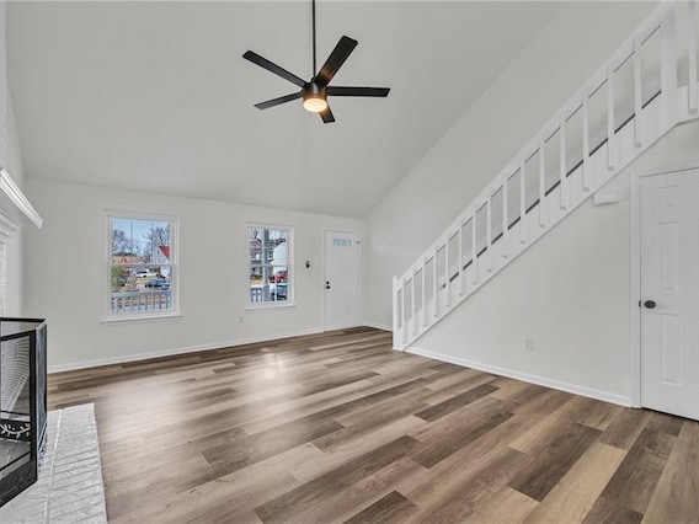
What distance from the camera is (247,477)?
2038mm

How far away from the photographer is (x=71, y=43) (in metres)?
2.79

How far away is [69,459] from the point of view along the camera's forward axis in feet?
6.78

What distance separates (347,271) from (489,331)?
3.38 m

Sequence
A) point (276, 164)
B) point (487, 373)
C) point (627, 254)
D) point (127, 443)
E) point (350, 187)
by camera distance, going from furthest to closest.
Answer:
point (350, 187) → point (276, 164) → point (487, 373) → point (627, 254) → point (127, 443)

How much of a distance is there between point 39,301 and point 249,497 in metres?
3.78

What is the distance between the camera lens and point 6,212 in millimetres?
1856

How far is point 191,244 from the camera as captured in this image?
4979 mm

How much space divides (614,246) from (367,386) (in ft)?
9.01

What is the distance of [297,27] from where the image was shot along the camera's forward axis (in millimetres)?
3450

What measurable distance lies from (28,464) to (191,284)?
3.35 meters

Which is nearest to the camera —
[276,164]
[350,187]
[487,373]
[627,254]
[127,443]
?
[127,443]

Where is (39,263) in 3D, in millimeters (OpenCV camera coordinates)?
(-3668, 21, 3858)

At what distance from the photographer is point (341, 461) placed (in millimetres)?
2230

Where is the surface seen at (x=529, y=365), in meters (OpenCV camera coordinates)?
(1.98, 1.15, 3.87)

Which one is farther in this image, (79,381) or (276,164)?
(276,164)

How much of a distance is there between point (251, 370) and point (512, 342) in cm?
307

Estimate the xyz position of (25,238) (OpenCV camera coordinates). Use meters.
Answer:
(-3.78, -0.28, 3.79)

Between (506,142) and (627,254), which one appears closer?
(627,254)

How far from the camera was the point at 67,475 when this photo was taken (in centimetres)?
191

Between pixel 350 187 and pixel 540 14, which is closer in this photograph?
pixel 540 14

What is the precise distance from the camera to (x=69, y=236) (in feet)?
13.3

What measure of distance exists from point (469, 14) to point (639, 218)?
9.67ft
